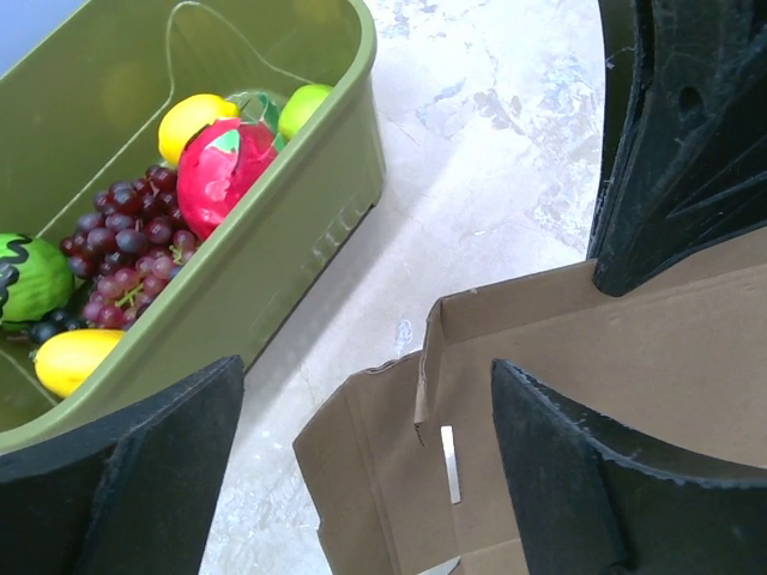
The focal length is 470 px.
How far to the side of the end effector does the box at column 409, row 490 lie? That's 1.6 cm right.
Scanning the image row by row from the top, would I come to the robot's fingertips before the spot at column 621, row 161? No.
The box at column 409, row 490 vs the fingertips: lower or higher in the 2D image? The box at column 409, row 490 is lower in the 2D image.
